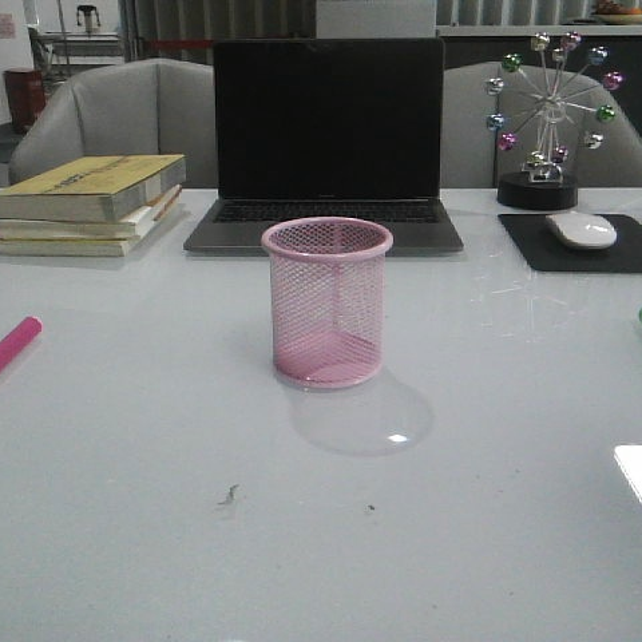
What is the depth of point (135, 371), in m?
0.486
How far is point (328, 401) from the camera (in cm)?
44.8
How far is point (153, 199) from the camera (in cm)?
77.7
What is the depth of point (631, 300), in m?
0.600
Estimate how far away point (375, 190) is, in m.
0.891
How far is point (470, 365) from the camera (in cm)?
48.9
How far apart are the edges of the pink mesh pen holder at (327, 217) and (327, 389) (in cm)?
13.0
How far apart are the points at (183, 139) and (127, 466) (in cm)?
97.6
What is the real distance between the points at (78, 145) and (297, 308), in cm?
93.7
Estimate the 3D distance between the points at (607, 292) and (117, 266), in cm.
49.8
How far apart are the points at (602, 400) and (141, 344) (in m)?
0.347
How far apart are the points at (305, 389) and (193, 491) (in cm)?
11.8
